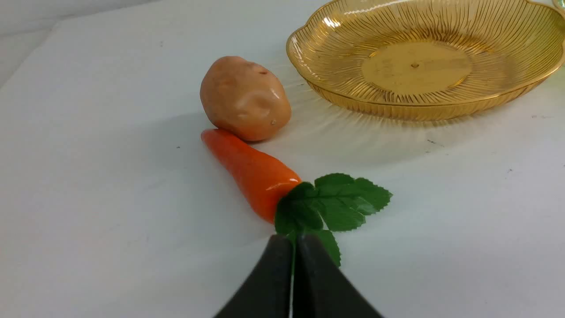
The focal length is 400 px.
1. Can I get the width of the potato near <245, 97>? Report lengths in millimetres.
82 mm
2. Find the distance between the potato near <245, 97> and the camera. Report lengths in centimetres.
32.5 cm
